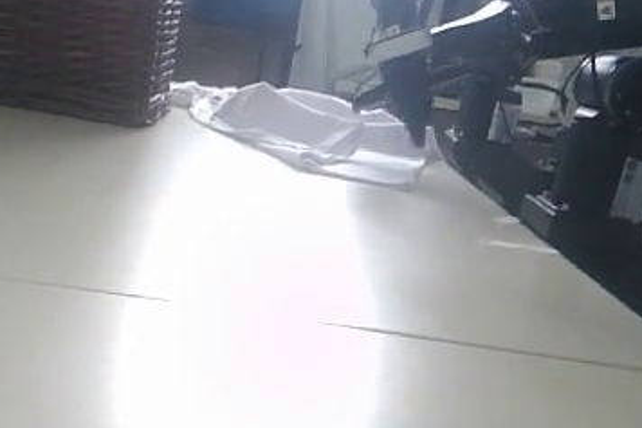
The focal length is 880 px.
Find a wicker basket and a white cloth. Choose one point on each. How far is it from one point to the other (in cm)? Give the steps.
Wicker basket: at (82, 13), depth ≈ 110.8 cm
White cloth: at (300, 123), depth ≈ 123.0 cm
Offset in the image plane ≈ 29.4 cm
Depth offset = 123.0 - 110.8 = 12.2 cm
Straight-line distance = sqrt(offset in the image plane^2 + depth offset^2) = sqrt(29.4^2 + 12.2^2) = 31.8 cm
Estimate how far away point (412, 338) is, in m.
0.56
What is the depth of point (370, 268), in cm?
69.7
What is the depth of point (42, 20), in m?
1.11
